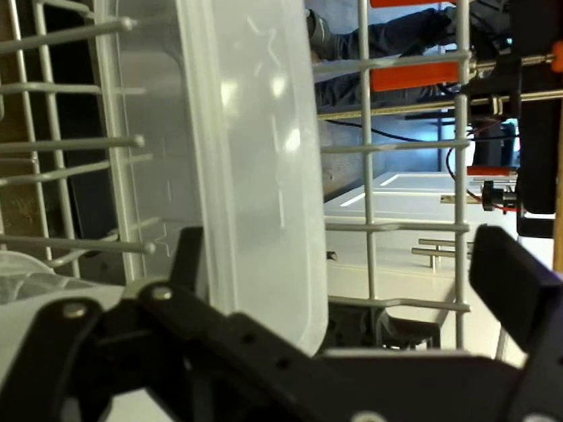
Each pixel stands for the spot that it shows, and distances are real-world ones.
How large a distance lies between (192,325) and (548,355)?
65 mm

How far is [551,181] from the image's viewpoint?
45.0 cm

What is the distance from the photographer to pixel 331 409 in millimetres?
73

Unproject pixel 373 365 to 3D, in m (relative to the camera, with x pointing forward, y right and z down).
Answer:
(0.096, 0.017, 0.029)

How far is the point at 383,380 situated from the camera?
0.298 ft

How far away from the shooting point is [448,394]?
0.089m

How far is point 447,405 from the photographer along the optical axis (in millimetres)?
86

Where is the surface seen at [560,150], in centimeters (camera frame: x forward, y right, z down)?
(43.3, 23.6, -5.1)

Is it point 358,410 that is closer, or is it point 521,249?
point 358,410

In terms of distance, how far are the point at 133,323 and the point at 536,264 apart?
0.105 metres

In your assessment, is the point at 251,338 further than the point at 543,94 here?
No

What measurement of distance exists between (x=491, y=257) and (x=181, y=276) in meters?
0.094

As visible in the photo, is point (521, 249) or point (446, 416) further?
point (521, 249)

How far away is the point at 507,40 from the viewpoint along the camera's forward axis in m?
0.433

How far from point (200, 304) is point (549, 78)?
401mm

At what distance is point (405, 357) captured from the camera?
0.322 ft

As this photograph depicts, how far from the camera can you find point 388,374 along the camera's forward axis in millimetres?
93

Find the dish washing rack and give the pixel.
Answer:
(459, 180)
